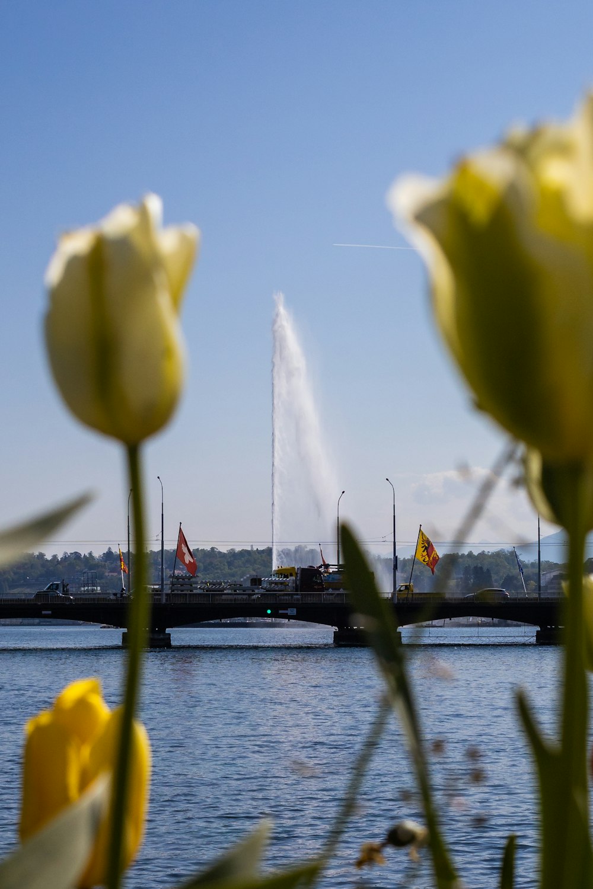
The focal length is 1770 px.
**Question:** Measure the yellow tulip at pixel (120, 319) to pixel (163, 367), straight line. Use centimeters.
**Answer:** 1.8 cm

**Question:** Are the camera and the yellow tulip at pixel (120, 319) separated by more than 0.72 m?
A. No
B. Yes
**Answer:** A

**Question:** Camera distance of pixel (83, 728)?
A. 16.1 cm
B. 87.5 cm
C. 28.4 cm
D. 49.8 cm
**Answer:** D

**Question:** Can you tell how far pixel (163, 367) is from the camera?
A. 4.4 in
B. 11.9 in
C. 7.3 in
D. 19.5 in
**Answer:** D

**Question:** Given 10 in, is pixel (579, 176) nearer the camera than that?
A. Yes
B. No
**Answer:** B

